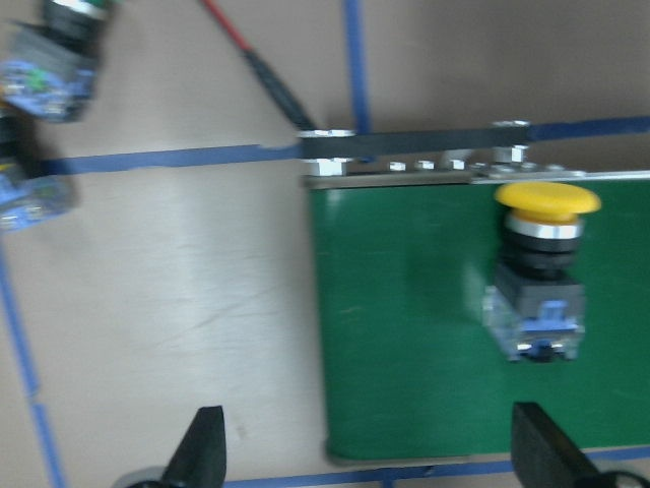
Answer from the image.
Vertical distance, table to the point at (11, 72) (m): 0.02
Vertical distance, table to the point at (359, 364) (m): 0.07
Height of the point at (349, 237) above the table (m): 0.07
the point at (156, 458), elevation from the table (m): 0.00
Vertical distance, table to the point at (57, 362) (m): 0.00
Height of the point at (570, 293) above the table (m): 0.10
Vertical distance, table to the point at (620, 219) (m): 0.07
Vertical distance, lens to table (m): 0.29
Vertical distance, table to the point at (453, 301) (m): 0.07
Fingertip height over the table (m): 0.15
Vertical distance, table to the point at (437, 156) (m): 0.06
